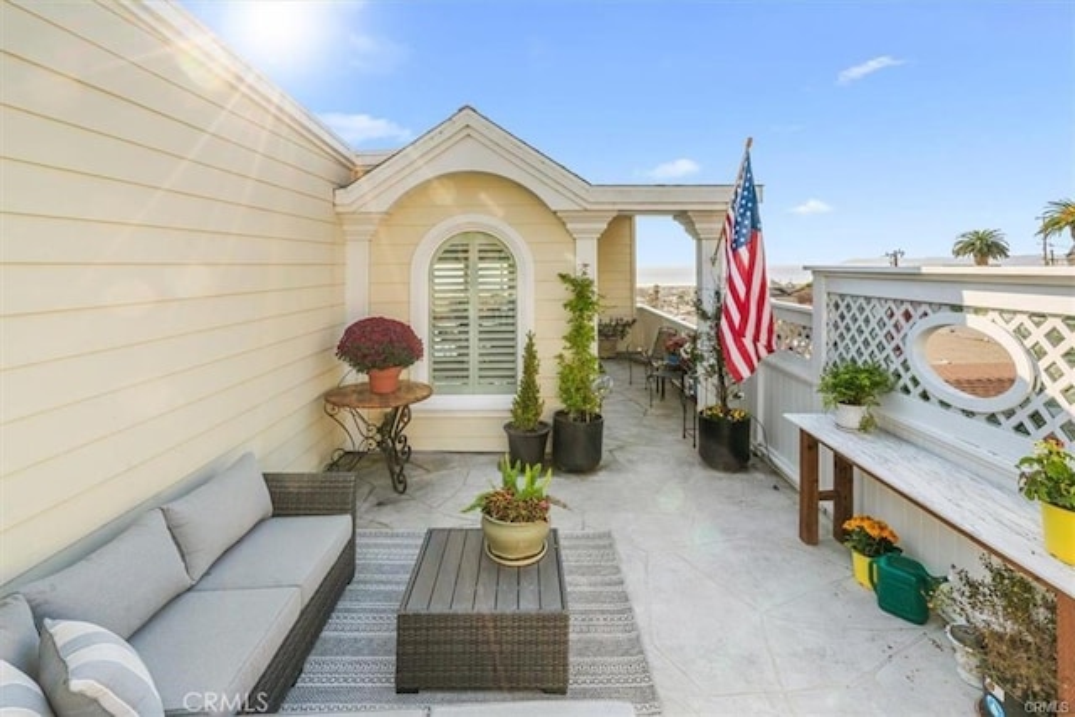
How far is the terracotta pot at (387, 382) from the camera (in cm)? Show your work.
Opposite edges: (367, 373), (401, 373)
Actual span ~ 32.5 cm
Apparent span = 401 - 367 = 34 px
Focal length ~ 520 px
Depth = focal length * actual span / apparent span = 520 * 32.5 / 34 = 497.1 cm
